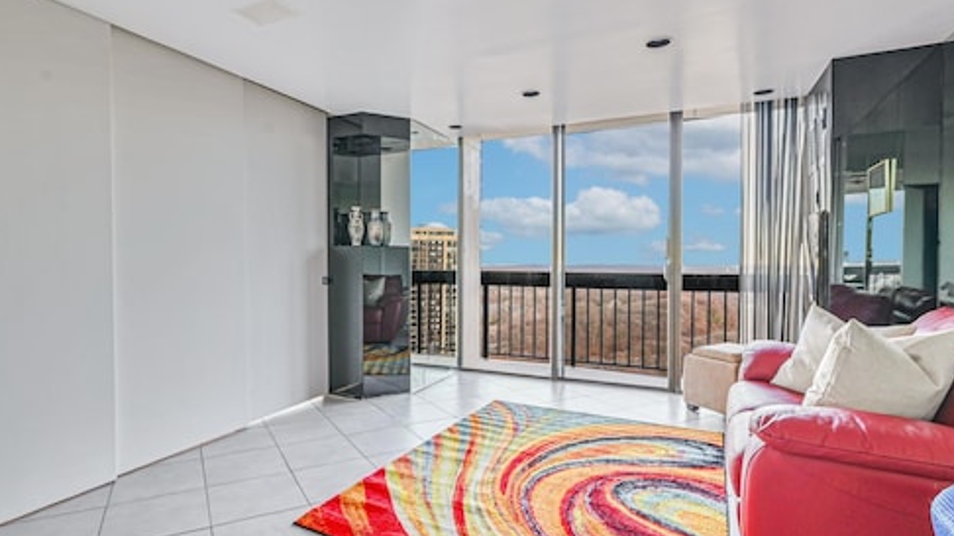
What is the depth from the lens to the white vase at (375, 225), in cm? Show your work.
Edge pixels: (376, 208), (375, 246)
Actual size across the view ~ 31.0 cm
Size in the image = sqrt((376 - 375)**2 + (246 - 208)**2) = 38 px
Focal length ~ 520 px
Depth = focal length * actual size / size in the image = 520 * 31.0 / 38 = 424.2 cm
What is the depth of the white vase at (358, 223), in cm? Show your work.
Edge pixels: (356, 205), (356, 246)
Actual size across the view ~ 33.6 cm
Size in the image = 246 - 205 = 41 px
Depth = focal length * actual size / size in the image = 520 * 33.6 / 41 = 426.1 cm
